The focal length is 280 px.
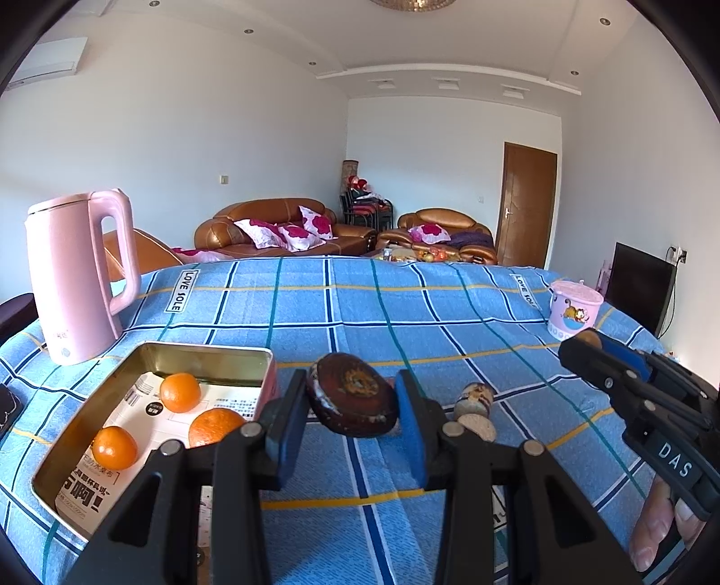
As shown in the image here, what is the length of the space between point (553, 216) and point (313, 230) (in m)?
3.530

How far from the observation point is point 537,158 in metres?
2.982

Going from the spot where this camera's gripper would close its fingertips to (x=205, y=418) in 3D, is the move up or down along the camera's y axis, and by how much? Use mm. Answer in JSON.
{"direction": "down", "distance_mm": 40}

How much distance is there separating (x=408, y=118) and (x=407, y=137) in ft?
1.134

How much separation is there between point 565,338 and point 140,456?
55.5cm

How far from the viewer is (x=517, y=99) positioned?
257.1 cm

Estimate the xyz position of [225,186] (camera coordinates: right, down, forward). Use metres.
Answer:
(-1.279, -1.221, 2.369)

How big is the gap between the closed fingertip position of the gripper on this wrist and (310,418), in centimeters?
10.6

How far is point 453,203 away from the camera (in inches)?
148.19

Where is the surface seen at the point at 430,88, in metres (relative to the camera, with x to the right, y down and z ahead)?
(1.158, -3.253, 2.995)

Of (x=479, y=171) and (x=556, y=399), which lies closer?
(x=556, y=399)

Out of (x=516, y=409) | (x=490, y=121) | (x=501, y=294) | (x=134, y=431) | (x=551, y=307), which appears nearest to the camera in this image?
(x=134, y=431)

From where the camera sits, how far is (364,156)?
159.76 inches

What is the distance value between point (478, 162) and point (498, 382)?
423.4cm

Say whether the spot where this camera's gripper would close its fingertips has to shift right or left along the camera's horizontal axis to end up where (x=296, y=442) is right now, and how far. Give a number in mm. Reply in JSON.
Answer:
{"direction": "left", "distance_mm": 19}

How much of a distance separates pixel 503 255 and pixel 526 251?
1.291 feet

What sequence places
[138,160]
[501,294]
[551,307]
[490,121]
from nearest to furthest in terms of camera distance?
[551,307], [501,294], [138,160], [490,121]

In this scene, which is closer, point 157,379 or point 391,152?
point 157,379

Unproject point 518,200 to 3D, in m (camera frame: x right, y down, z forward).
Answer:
(2.494, -1.608, 3.369)

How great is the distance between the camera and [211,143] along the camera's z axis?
203.8cm

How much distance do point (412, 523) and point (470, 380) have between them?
17.6cm

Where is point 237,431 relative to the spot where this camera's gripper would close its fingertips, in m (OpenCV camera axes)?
(-0.035, 0.003, -0.057)

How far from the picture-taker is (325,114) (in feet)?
11.057

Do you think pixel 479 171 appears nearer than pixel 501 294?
No

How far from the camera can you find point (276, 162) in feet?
9.486

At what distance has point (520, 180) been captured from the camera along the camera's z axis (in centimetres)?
323.9

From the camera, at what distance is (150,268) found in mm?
859
